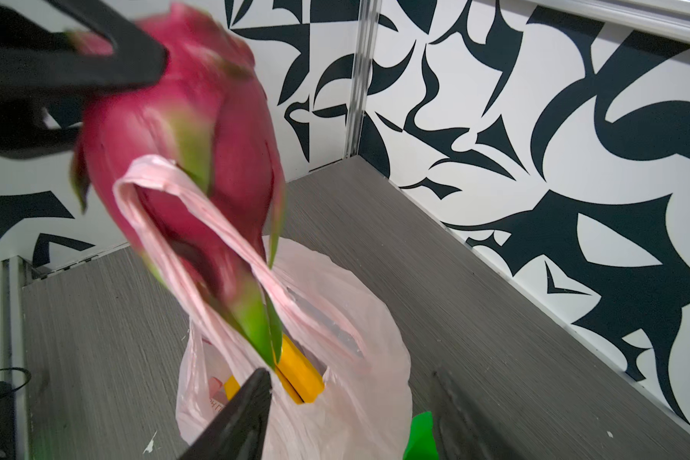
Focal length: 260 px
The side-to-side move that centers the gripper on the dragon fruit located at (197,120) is 0.058 metres left.
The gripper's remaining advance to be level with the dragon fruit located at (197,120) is 0.046 metres.
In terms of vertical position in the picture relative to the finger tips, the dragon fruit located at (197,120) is further up.
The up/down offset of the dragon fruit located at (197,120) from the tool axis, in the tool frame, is 0.079 metres up.
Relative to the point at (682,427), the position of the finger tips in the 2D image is higher.
